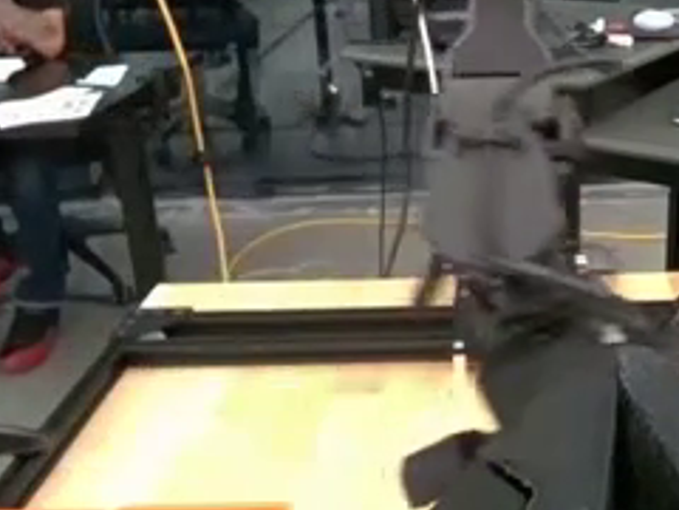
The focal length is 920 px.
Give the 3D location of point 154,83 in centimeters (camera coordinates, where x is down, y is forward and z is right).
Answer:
(-42.2, 237.0, -43.9)

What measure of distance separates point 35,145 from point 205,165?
0.81 metres

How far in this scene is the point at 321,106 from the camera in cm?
354.8

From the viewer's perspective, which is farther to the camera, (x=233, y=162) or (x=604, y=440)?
(x=233, y=162)

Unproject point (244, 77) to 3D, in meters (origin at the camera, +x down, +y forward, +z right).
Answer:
(-0.666, 3.566, -0.338)

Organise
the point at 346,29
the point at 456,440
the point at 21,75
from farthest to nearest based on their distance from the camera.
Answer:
1. the point at 346,29
2. the point at 21,75
3. the point at 456,440

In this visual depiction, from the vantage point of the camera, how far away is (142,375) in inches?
34.95

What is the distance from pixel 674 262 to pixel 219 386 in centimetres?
68.2

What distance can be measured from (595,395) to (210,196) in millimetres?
3075

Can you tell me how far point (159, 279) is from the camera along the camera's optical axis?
245.4 centimetres

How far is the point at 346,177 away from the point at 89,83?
1.30 m

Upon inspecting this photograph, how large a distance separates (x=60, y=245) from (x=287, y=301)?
1751 mm

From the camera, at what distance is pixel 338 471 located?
0.72 meters

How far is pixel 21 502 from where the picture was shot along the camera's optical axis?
2.388 feet

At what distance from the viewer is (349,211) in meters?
3.23

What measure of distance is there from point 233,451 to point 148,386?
0.469 feet

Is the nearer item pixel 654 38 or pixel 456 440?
pixel 456 440

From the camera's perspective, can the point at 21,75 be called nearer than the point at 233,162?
Yes

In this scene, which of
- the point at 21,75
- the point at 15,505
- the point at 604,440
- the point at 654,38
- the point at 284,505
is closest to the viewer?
the point at 604,440

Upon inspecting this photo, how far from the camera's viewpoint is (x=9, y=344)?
2705mm

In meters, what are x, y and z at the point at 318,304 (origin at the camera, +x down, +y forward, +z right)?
(0.050, 0.966, -0.017)

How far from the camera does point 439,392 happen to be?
2.620 feet

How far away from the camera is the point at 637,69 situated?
1248mm
